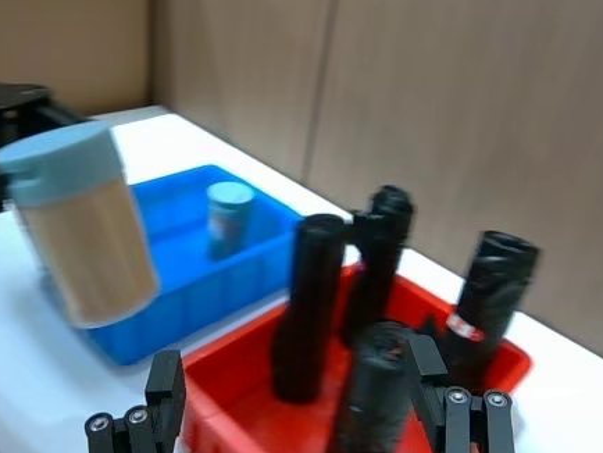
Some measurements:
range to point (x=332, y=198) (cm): 78
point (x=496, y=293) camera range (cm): 41
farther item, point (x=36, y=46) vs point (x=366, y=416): point (x=36, y=46)
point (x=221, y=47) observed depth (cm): 83
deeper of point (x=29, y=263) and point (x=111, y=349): point (x=29, y=263)
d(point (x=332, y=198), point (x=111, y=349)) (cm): 40
